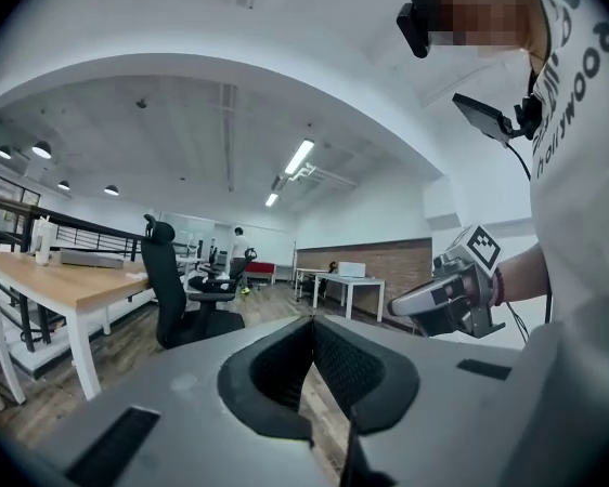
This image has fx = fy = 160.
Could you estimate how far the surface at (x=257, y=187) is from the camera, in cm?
about 528.8 centimetres
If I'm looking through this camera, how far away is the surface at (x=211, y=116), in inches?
about 94.9 inches
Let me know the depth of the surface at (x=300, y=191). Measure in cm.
about 491.6 centimetres
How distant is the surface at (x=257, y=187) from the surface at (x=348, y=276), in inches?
about 167.0 inches
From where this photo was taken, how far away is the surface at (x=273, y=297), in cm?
about 384.2 centimetres
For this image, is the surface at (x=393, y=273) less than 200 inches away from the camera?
yep
